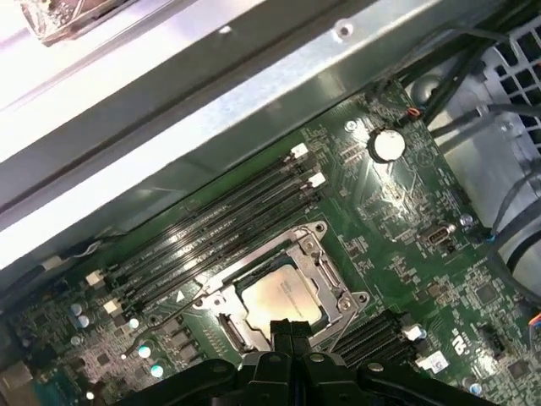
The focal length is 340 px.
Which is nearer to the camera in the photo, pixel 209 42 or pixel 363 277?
pixel 209 42

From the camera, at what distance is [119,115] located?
7.0 centimetres

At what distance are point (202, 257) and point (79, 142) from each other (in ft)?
0.525

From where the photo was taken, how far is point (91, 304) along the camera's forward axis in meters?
0.223

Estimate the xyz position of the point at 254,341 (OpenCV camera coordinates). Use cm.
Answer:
(-1.1, 8.9, 22.0)

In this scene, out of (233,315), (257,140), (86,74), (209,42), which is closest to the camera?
(209,42)

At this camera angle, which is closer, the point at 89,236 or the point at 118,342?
the point at 89,236

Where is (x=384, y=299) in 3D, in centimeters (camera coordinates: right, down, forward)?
(7.8, 6.4, 22.9)

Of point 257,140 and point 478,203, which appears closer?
point 257,140

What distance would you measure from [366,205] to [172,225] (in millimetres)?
130

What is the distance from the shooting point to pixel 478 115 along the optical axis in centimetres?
24.0

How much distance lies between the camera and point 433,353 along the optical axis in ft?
0.759

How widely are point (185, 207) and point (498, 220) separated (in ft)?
0.640

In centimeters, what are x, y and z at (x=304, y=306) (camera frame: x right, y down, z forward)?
(2.3, 6.5, 21.9)

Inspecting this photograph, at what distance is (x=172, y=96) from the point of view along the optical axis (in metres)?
0.070

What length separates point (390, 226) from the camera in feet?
0.746

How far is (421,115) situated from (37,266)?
0.236m

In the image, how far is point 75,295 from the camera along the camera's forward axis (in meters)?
0.223

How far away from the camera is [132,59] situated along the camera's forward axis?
0.790ft

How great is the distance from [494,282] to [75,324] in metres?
0.289

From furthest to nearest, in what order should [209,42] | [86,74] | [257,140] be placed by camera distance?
[86,74] → [257,140] → [209,42]

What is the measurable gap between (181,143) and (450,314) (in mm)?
233

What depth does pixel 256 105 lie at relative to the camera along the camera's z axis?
72mm
